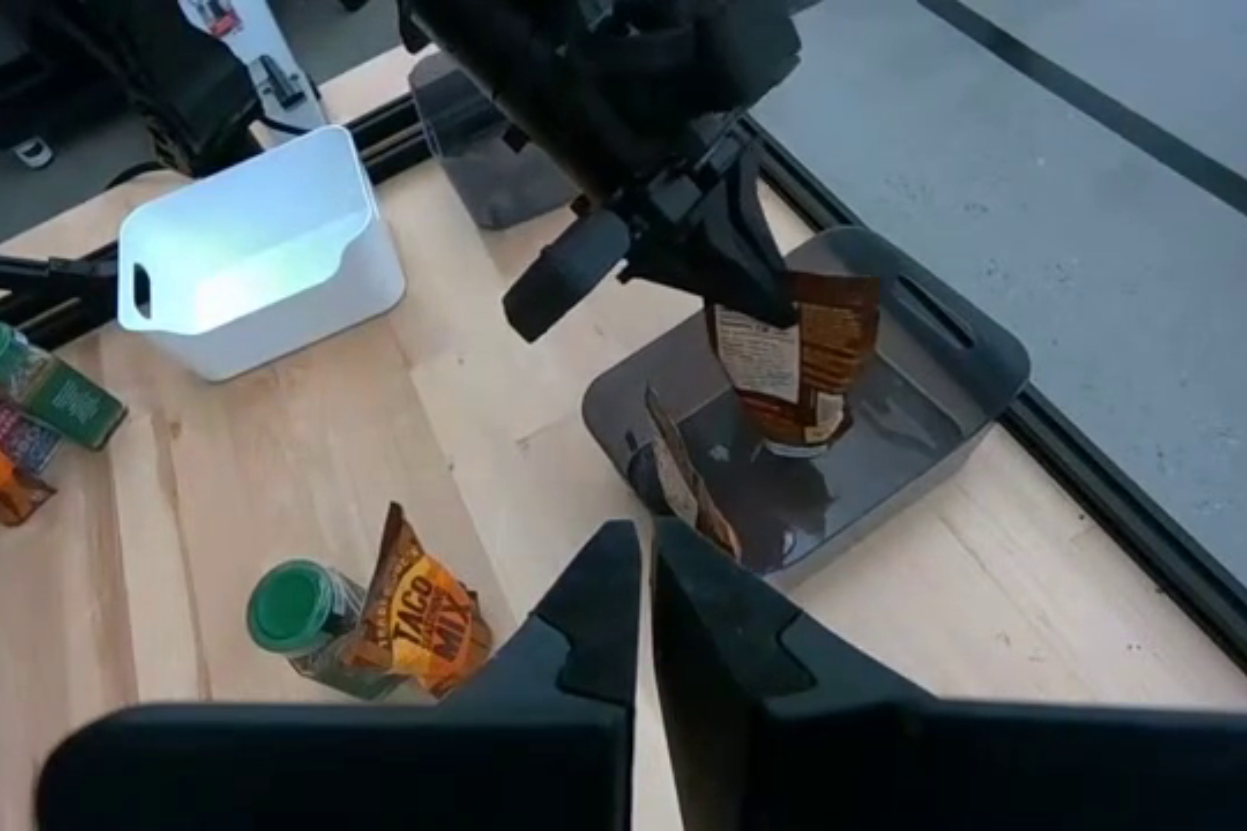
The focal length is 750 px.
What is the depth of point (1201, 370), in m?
1.264
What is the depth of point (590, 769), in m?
0.036
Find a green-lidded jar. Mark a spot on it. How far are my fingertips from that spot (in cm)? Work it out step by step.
Where the fingertips would meet: pixel (641, 544), depth ≈ 10.9 cm
Green-lidded jar: pixel (15, 368), depth ≈ 50.6 cm
Forward = object depth − fingertip depth = 50.6 − 10.9 = 39.7 cm
Right of the fingertips ≈ -38.9 cm
Down from the fingertips ≈ -5.2 cm
Distance = √(forward² + right² + down²) = √(39.7² + (-38.9)² + (-5.2)²) = 55.8 cm
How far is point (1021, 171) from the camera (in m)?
1.559
